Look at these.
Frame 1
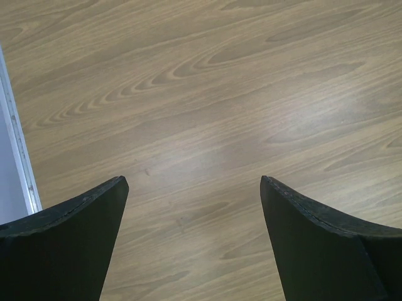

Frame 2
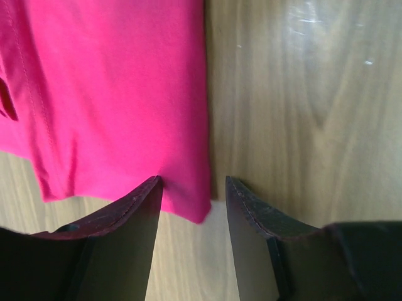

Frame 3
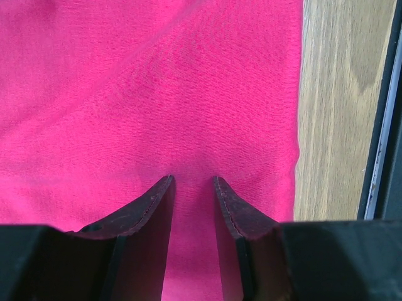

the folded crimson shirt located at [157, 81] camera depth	0.141 meters.
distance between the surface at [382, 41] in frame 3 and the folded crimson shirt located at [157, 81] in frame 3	0.170 meters.
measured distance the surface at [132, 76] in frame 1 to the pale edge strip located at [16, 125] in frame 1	0.207 meters.
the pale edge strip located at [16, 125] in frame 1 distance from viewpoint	0.392 meters.
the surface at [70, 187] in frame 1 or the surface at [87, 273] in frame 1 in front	The surface at [87, 273] in frame 1.
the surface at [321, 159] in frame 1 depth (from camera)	0.358 meters.
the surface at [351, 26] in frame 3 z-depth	0.178 meters.
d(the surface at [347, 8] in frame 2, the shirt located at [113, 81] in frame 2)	0.132 meters.
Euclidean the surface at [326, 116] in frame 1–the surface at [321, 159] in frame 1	0.064 meters.
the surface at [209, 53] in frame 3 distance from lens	0.140 meters.
